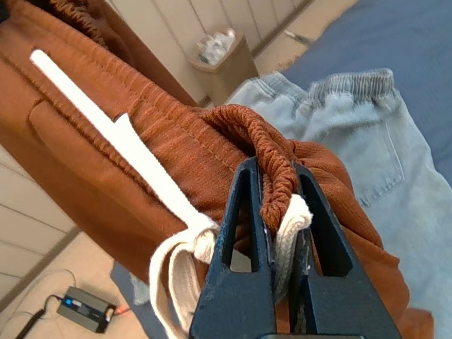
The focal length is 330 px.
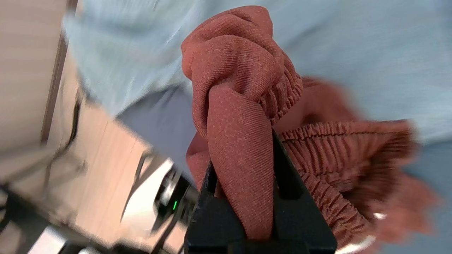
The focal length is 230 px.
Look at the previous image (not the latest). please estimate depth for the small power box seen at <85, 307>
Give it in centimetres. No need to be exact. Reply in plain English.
That's 135 cm.
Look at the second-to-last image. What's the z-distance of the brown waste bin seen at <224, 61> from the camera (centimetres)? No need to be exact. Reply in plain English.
116 cm or so.
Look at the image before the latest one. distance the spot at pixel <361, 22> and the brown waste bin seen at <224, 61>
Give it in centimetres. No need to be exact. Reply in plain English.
Looks like 62 cm.
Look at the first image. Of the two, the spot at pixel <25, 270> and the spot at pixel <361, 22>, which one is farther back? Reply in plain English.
The spot at pixel <25, 270> is further.
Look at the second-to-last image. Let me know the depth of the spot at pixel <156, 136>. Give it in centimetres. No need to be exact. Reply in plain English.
The depth is 15 cm.
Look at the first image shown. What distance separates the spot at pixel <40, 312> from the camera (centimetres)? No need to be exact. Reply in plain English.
Depth: 150 cm.
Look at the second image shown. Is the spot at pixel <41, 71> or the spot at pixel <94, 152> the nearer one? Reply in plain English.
Pretty sure it's the spot at pixel <41, 71>.
